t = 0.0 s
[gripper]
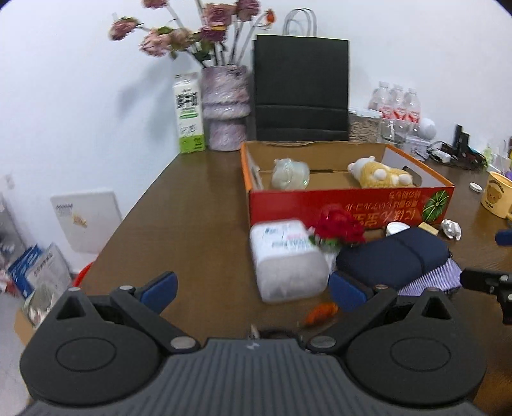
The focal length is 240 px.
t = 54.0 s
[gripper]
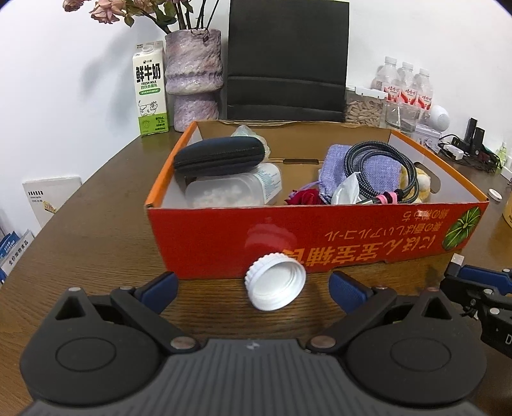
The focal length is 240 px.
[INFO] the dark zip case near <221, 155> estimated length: 7.0 cm
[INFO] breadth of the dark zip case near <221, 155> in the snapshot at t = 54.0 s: 2.9 cm
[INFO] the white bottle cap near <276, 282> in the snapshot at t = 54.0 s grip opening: 4.1 cm
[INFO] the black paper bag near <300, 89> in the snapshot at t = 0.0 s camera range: 55.2 cm
